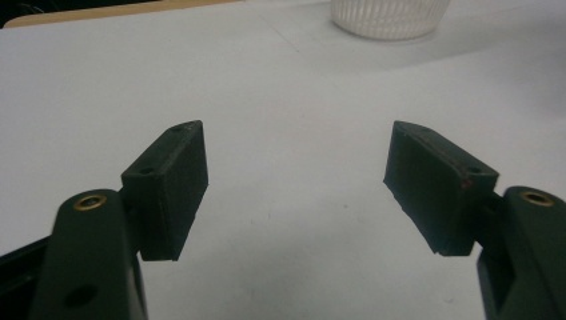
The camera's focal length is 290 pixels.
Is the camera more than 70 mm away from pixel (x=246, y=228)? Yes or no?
yes

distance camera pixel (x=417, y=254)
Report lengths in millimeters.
143

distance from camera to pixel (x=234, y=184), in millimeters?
167

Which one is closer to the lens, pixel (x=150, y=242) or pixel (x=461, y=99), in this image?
pixel (x=150, y=242)

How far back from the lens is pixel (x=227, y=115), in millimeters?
210

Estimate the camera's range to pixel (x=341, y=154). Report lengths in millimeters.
188

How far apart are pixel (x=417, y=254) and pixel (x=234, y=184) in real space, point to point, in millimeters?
103

